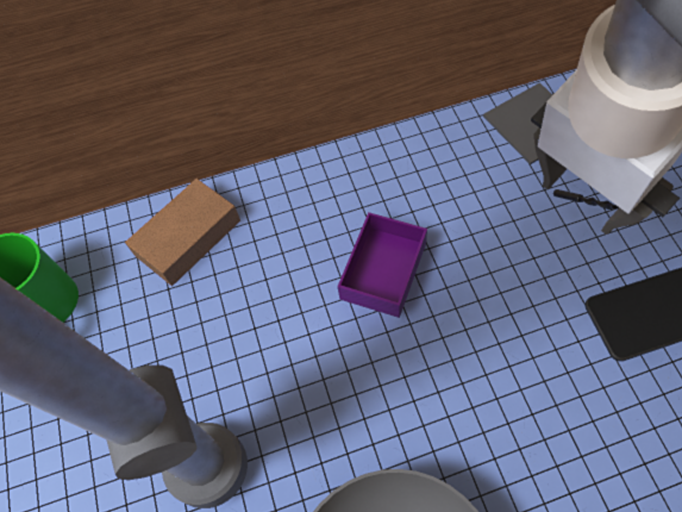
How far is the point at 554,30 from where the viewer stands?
213.5cm

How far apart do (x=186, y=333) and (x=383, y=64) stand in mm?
1597

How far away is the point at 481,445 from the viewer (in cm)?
63.8

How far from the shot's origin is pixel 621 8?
0.864 ft

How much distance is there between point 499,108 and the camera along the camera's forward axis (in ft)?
2.75

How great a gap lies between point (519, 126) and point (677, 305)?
0.970 feet

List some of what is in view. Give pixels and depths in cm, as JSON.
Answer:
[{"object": "box", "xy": [183, 231], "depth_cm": 74.8}, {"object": "tray", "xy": [382, 264], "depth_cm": 74.2}, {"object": "phone", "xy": [663, 310], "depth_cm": 68.1}]

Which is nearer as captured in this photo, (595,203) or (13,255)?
(595,203)

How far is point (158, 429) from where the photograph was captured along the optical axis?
1.511 ft

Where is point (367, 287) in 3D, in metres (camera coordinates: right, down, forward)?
(0.030, 0.036, 0.730)

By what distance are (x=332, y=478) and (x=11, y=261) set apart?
0.42m

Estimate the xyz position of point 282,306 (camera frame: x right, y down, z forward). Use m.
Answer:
(-0.065, 0.057, 0.731)

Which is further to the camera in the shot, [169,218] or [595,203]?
[169,218]

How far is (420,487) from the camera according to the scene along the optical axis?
58.3 centimetres

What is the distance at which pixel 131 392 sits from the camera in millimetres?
419

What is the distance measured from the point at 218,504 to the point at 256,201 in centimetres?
35.4

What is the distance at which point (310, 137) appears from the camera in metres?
1.99
